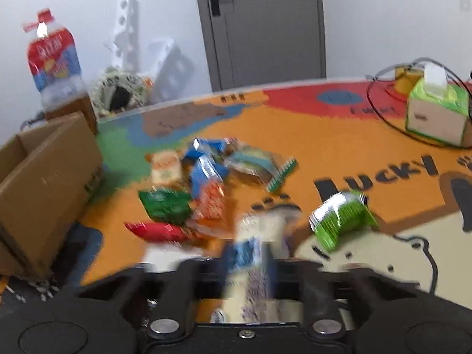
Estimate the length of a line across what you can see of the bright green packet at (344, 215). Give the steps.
True span ~ 5.3 cm
Opposite edges: (313, 234), (367, 203)
Apparent span = sqrt((367 - 313)**2 + (234 - 203)**2) = 62 px
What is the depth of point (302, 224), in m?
0.248
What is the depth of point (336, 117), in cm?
43.0
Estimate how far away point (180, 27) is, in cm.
165.1
